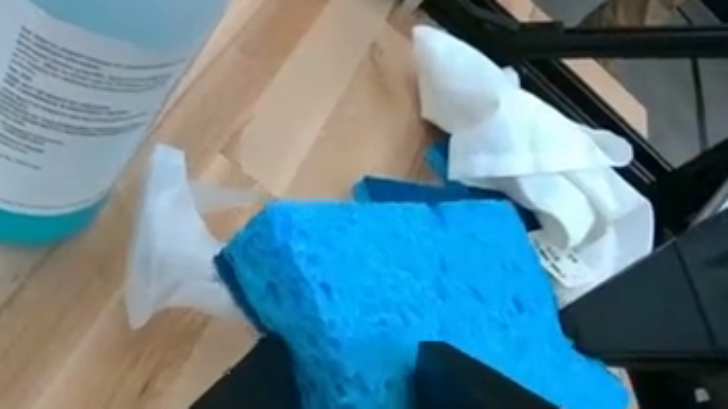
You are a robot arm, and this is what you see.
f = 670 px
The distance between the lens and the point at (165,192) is 27 centimetres.
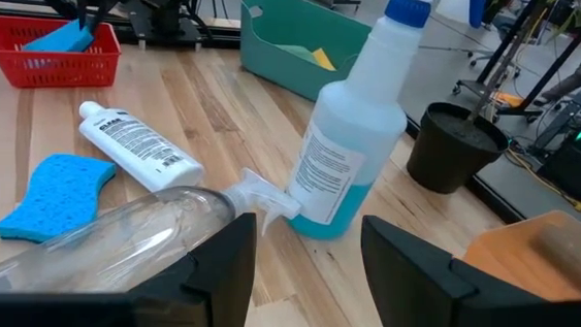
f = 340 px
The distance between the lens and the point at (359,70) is 29 centimetres.
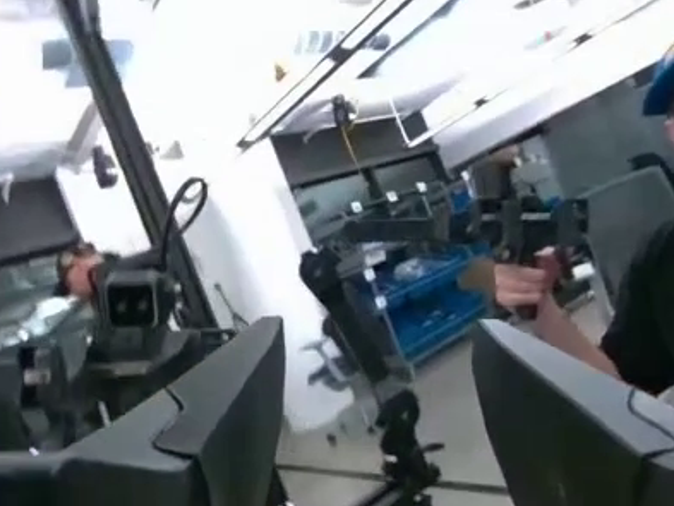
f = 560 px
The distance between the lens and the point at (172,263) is 75 centimetres.
